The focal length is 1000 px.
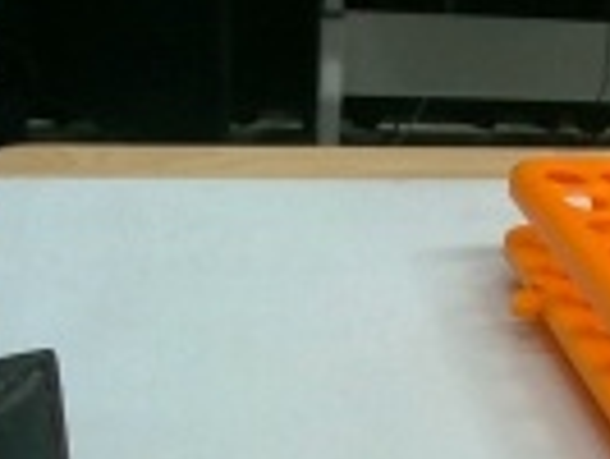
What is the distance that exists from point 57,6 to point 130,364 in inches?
70.03

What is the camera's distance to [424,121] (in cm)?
238.6

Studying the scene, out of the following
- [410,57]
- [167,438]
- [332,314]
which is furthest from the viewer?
[410,57]

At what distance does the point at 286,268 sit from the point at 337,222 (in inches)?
1.98

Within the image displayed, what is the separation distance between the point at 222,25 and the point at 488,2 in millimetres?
695

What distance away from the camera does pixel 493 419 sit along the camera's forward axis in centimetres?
31.0

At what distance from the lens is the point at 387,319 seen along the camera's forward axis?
368mm

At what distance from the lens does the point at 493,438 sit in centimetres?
30.2

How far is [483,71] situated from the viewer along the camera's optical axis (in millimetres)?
1887

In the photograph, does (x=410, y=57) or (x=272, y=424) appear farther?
(x=410, y=57)

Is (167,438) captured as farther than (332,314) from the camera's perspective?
No

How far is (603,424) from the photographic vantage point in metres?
0.309

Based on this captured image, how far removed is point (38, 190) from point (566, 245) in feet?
0.800

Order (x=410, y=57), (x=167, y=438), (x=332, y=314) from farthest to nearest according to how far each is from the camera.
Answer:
1. (x=410, y=57)
2. (x=332, y=314)
3. (x=167, y=438)

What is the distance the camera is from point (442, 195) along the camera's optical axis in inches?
18.75

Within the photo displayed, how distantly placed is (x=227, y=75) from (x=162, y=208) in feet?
4.385

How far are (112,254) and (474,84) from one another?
1.569 meters

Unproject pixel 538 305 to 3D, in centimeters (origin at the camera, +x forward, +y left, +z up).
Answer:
(34.6, -8.3, -2.6)

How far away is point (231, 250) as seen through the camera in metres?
0.416

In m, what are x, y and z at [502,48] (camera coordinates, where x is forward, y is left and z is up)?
(1.865, -0.368, 0.334)

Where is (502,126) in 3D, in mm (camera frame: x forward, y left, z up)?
(2406, -477, 248)

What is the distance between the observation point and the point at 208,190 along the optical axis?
1.547 feet

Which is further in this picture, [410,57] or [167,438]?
[410,57]
